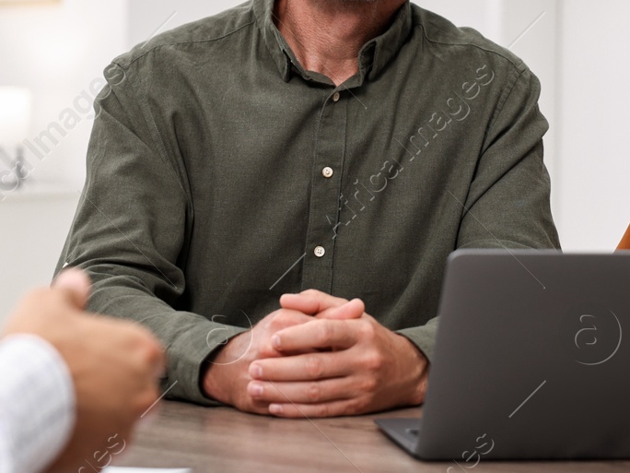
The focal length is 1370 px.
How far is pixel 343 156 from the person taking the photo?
6.34ft

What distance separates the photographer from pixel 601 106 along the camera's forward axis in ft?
12.7

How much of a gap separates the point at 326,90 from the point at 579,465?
36.0 inches

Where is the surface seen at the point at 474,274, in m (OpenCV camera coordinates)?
(0.13, 0.03, 1.09)

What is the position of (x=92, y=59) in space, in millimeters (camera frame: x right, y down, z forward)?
(-652, -520, 4051)

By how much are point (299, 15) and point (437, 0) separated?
218 centimetres

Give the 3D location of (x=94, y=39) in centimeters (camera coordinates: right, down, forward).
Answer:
(-65, -58, 404)

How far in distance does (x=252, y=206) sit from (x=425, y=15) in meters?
0.45

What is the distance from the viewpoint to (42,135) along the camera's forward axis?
4.13 meters

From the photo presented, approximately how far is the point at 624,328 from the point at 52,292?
1.67 ft

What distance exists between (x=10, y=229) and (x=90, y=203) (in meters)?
2.09

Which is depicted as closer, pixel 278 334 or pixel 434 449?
pixel 434 449

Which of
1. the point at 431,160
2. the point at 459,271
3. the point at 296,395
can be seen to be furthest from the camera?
the point at 431,160

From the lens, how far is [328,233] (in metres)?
1.94

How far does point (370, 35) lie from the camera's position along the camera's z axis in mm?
2039

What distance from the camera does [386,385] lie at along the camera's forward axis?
1.43 meters

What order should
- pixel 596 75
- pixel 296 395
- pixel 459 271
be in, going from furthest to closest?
pixel 596 75 > pixel 296 395 > pixel 459 271

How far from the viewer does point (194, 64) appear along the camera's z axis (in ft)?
6.43

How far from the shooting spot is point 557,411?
1.15 meters

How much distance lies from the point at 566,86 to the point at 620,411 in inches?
114

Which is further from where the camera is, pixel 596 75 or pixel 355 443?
pixel 596 75

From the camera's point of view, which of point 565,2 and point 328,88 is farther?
point 565,2

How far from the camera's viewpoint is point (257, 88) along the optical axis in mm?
1945
